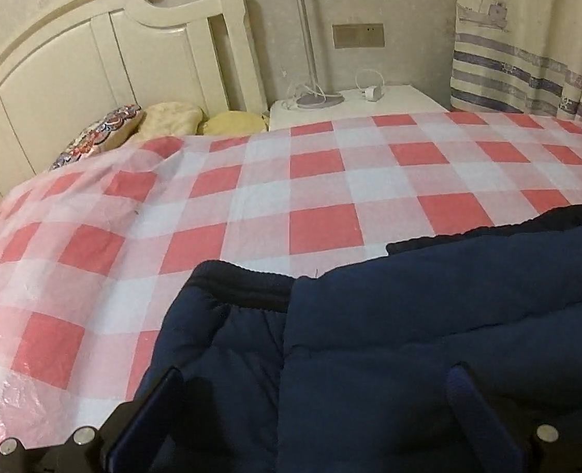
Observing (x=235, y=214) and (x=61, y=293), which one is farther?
(x=235, y=214)

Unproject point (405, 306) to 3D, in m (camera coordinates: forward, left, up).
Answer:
(0.130, -0.050, -0.030)

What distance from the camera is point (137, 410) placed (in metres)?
0.078

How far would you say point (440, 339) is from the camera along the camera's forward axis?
117 mm

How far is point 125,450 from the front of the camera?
0.203ft

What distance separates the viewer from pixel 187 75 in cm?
87.8

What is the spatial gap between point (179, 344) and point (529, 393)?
0.141 m

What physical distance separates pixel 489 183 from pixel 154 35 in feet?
3.215

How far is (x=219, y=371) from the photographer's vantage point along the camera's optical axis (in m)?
0.111

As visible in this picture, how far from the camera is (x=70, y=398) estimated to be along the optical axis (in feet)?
0.466

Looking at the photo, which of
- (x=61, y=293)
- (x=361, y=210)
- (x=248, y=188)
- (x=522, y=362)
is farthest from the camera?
(x=248, y=188)

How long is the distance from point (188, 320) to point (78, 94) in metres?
1.126

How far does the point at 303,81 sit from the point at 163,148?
2.392 ft

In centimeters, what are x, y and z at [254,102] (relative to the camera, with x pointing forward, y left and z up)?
(95.5, 12.1, 43.0)

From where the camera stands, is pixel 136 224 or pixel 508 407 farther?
pixel 136 224

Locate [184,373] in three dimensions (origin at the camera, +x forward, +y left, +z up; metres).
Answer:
(0.109, 0.042, -0.051)

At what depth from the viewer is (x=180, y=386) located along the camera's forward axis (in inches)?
4.01

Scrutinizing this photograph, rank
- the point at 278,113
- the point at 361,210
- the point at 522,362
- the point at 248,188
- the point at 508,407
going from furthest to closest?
1. the point at 278,113
2. the point at 248,188
3. the point at 361,210
4. the point at 522,362
5. the point at 508,407

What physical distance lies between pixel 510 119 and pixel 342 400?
491mm

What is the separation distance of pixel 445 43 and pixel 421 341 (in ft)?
3.760

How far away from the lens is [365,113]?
2.599ft

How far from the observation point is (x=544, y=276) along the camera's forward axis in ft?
0.379

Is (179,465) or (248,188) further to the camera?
(248,188)
